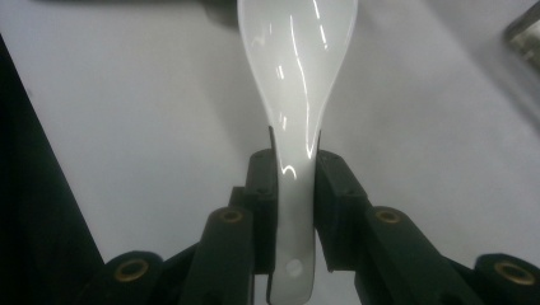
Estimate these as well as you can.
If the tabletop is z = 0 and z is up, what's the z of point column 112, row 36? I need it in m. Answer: 0.000 meters
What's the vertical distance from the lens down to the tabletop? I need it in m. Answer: 0.153 meters
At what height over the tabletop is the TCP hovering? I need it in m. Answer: 0.041 meters
